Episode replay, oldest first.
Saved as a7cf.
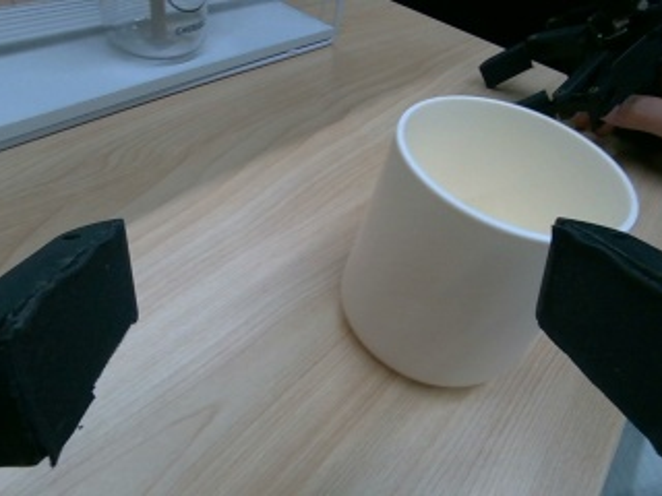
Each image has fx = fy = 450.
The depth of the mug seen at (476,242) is 0.13 meters.
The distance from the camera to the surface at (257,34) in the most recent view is 0.37 meters.
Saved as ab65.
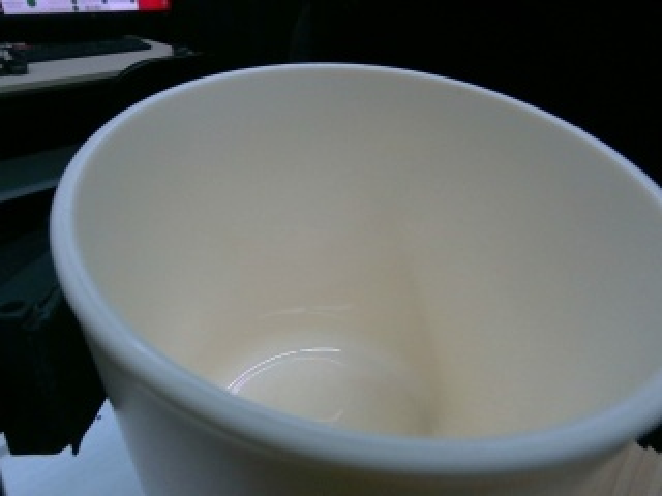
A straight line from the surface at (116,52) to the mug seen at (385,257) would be 1.72 meters long.
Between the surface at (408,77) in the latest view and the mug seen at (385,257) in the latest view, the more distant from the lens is the mug seen at (385,257) in the latest view.
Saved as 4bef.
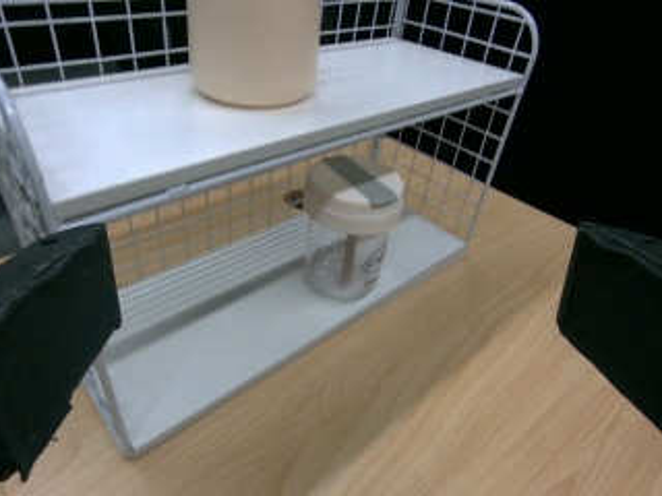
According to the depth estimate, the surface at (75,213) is 0.18 meters from the camera.
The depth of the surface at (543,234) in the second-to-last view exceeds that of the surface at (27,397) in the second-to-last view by 0.04 meters.
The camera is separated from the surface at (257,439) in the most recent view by 0.32 meters.
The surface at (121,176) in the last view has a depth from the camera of 0.20 meters.
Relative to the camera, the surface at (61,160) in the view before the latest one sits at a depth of 1.68 meters.
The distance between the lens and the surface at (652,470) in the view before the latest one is 0.43 meters.
